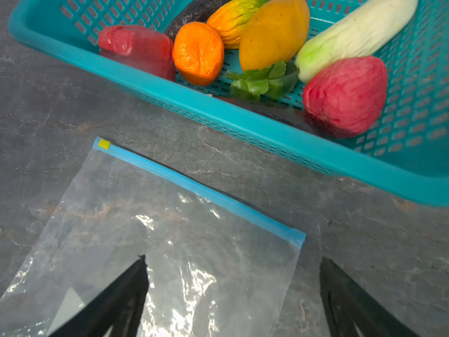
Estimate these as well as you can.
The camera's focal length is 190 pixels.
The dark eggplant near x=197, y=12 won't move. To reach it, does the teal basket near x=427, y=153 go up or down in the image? up
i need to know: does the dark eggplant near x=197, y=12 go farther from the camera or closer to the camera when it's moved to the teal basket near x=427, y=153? closer
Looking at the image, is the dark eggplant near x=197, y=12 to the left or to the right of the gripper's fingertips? left
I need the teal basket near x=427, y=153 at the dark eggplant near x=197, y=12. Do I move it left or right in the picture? left
